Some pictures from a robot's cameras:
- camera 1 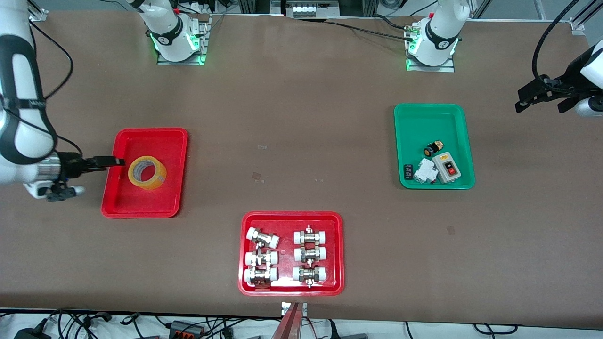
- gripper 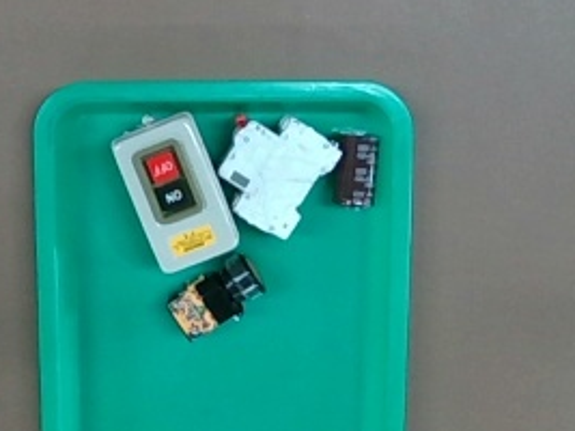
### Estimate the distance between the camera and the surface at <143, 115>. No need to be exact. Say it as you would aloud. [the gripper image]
Fifty-nine centimetres.

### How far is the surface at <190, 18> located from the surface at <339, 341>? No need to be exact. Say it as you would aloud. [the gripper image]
Twenty-six centimetres.

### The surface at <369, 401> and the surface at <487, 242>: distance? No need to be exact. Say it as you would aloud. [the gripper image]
Fifteen centimetres.

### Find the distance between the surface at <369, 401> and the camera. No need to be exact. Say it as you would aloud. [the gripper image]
Sixty-five centimetres.

